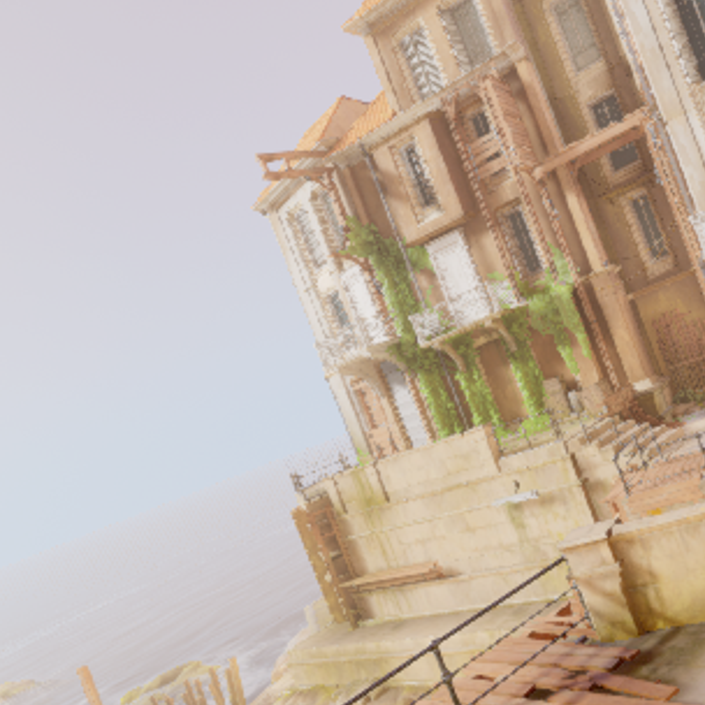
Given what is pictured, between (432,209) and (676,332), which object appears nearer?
(676,332)

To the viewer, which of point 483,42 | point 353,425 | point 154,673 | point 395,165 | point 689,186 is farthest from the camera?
point 154,673

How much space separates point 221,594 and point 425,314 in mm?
56782

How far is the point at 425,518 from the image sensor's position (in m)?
24.8

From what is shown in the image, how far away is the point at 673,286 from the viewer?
25.1 metres

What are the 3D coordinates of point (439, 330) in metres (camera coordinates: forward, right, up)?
(27.32, 3.38, 0.79)

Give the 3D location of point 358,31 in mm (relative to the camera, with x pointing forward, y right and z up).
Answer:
(29354, 504, 12137)

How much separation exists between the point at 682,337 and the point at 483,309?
7.26 metres

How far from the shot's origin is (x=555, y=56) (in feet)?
88.5

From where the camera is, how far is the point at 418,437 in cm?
3125

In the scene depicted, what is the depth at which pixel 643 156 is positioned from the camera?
25487mm

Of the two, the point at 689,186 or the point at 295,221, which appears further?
the point at 295,221

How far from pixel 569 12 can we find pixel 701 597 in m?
25.1

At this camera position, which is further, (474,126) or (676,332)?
(474,126)

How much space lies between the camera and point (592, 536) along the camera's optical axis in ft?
24.9

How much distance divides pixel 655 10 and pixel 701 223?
6.08 metres

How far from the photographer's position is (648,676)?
6.54 m

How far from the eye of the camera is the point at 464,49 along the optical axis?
27492 millimetres

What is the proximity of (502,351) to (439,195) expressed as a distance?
6278mm

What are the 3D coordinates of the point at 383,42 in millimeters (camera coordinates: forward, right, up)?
(29048, 1451, 11658)

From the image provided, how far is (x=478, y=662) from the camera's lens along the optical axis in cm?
850

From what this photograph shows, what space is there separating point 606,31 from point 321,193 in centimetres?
1312

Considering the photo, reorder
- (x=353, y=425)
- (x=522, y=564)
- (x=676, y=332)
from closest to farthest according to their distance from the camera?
(x=522, y=564) < (x=676, y=332) < (x=353, y=425)
